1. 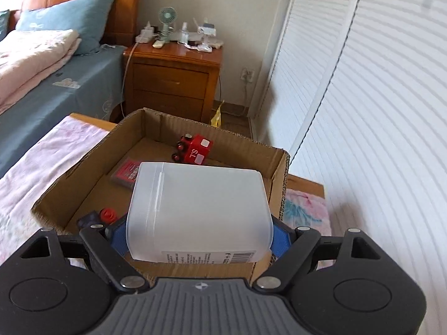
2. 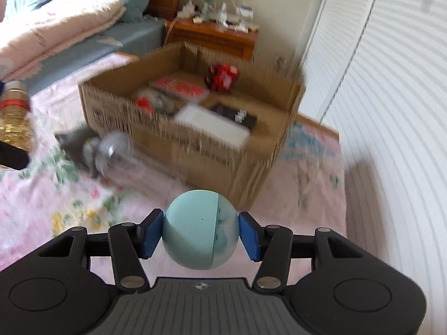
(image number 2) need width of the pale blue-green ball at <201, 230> 4.4 cm
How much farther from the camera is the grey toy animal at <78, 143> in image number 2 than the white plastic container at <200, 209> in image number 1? 12.1 cm
